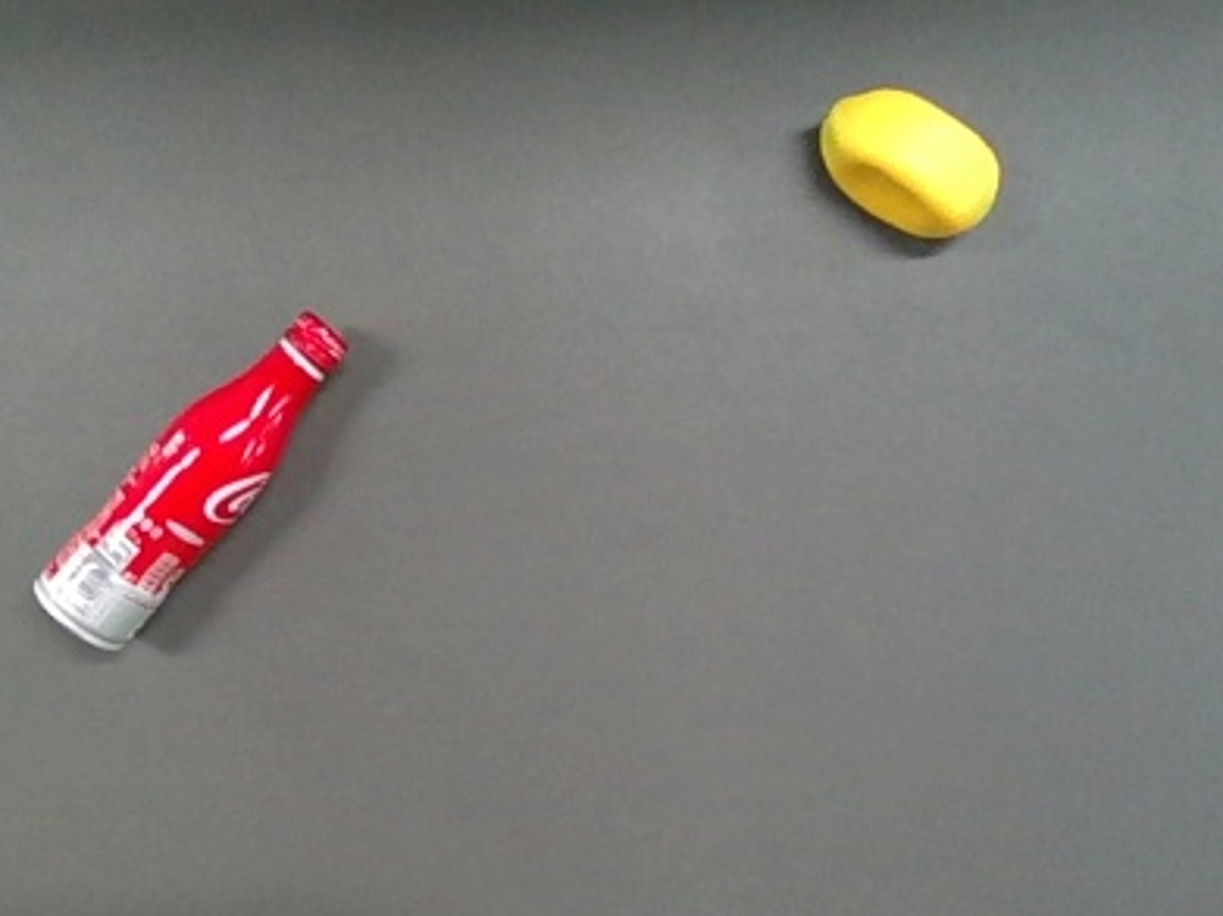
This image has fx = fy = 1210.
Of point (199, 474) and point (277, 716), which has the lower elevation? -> point (277, 716)
